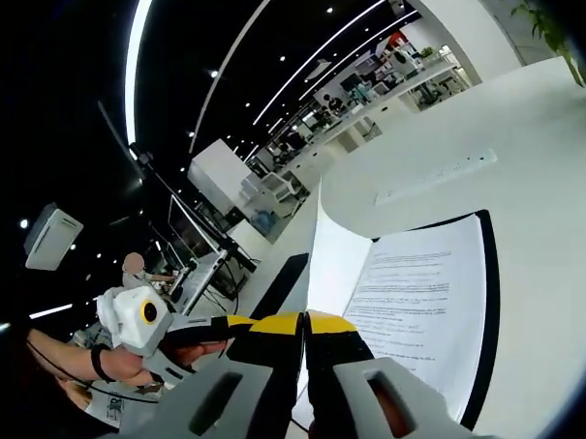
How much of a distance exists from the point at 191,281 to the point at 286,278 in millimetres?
441

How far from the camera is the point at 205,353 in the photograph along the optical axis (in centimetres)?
21.9

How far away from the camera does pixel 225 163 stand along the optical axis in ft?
14.86

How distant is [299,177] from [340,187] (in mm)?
2421

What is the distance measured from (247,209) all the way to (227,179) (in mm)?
849

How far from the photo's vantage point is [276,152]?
5.16 m

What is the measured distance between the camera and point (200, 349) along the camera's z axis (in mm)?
215

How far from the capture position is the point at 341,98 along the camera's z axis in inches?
189.49

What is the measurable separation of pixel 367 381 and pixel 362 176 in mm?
643

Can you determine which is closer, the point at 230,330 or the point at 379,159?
the point at 230,330

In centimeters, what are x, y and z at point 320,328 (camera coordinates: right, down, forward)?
(1.3, 5.1, 8.6)

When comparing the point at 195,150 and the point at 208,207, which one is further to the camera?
the point at 208,207

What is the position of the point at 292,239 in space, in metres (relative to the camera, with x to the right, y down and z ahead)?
(-0.003, 0.065, 0.668)

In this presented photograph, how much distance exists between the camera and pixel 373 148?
778mm

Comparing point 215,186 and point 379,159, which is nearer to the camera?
point 379,159

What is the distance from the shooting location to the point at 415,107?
2090mm

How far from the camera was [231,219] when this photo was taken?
15.777 feet

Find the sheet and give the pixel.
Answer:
(332,263)
